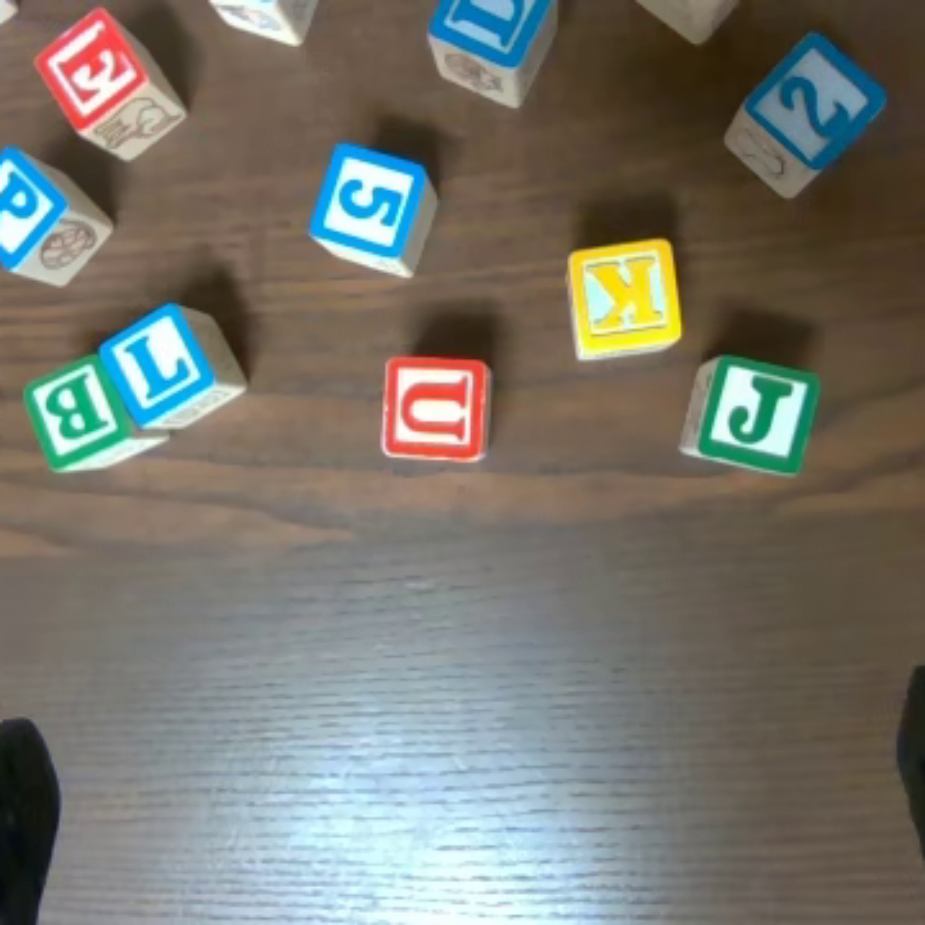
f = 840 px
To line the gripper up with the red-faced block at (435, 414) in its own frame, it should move 0.4 cm left and 2.2 cm down.
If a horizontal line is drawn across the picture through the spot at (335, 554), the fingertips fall below it.
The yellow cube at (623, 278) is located 18.0 cm from the end effector's fingertips.
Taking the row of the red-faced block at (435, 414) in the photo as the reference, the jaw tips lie below it.
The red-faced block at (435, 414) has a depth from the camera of 25.2 cm.
